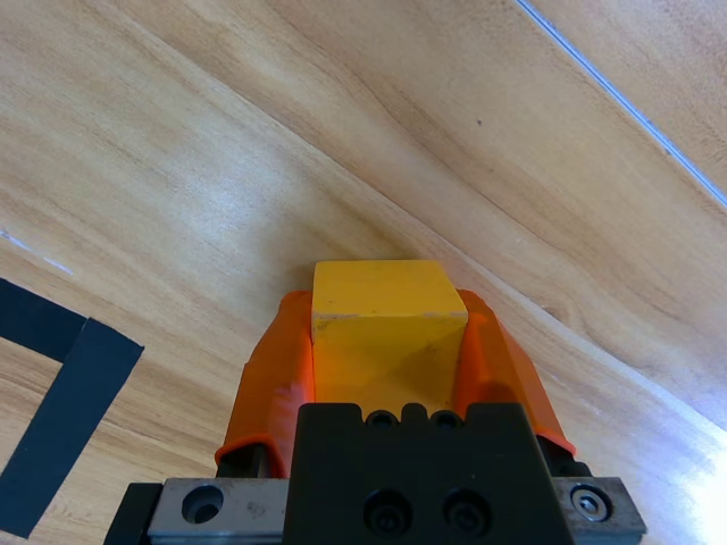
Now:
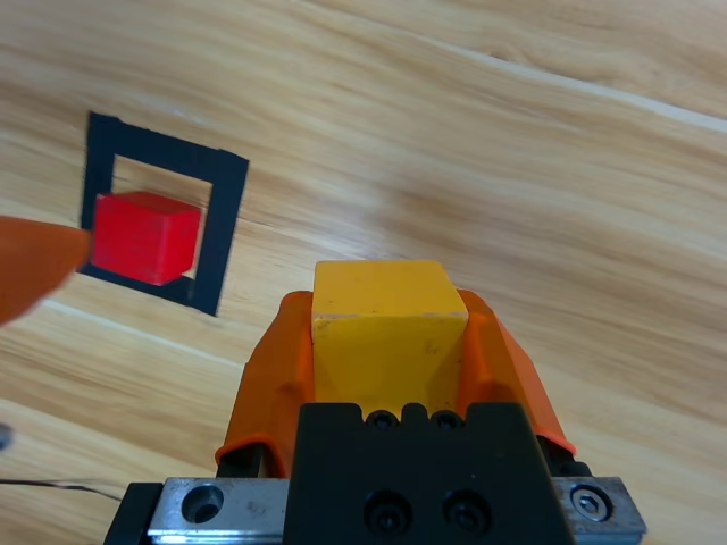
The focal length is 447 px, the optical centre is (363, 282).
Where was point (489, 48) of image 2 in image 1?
[547, 300]
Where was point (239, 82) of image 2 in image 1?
[154, 228]
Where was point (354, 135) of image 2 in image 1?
hidden
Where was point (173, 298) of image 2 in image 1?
out of view
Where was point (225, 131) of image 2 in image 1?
[108, 294]
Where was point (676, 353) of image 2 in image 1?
out of view
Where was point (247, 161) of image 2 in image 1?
[138, 347]
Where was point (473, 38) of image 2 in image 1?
[534, 282]
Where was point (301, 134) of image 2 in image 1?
[245, 333]
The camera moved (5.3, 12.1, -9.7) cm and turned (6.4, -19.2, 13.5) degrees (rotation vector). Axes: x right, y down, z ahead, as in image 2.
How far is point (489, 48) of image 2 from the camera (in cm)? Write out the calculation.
In image 1: (547, 300)
Lens distortion: small
With the camera's turn undone = (547, 300) rotated by (-6.4, 19.2, -13.5) degrees = (766, 286)
Shift in x = 766 - 489 = 277 px
Pixels from centre = 766 - 363 = 403 px
Depth = (focal length * move right - pixels from centre * move ahead) / shift = (447 * 5.3 - 403 * (-9.7)) / 277 = (2369.1 - (-3909.1)) / 277 = 6278.2 / 277 = 22.7 cm
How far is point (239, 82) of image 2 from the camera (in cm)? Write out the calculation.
In image 1: (154, 228)
Lens distortion: small
With the camera's turn undone = (154, 228) rotated by (-6.4, 19.2, -13.5) degrees = (316, 310)
Shift in y = 310 - 82 = 228 px
Pixels from centre = 310 - 282 = 28 px
Depth = (focal length * move down - pixels from centre * move ahead) / shift = (447 * 12.1 - 28 * (-9.7)) / 228 = (5408.7 - (-271.6)) / 228 = 5680.3 / 228 = 24.9 cm
